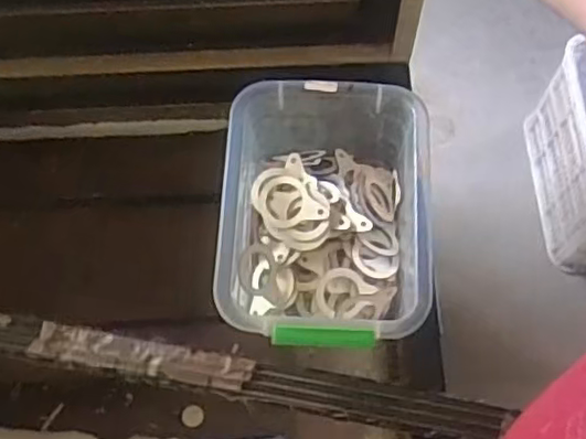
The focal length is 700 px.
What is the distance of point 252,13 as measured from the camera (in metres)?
0.737

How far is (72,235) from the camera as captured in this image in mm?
802

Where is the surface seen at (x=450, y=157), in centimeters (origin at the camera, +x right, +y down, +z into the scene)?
(37.9, -15.0, 166.0)

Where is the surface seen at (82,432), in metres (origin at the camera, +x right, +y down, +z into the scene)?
(-0.285, 0.289, 0.948)

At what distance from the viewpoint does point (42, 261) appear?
0.818 m

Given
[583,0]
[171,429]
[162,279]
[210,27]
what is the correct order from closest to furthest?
[583,0]
[210,27]
[162,279]
[171,429]

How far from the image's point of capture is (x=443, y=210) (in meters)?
1.606

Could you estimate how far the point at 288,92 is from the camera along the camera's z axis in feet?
2.122

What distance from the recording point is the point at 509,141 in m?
1.697

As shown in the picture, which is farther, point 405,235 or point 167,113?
point 167,113

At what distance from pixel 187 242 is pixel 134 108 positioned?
0.555 feet

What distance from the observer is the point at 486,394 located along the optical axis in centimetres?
148.9

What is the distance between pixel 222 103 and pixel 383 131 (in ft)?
0.743

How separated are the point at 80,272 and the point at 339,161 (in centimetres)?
34.8

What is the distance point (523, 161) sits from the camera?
167.8cm

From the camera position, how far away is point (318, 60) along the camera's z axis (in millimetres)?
801

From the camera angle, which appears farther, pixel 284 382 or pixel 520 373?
pixel 520 373

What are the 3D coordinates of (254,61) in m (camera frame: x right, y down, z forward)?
(-0.044, -0.181, 0.795)

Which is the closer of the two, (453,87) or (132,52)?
(132,52)

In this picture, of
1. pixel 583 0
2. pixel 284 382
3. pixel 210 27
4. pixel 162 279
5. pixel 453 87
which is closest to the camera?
pixel 583 0

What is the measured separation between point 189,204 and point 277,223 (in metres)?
0.175

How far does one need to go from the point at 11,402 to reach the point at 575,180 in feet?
3.657

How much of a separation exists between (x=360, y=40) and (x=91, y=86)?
12.31 inches
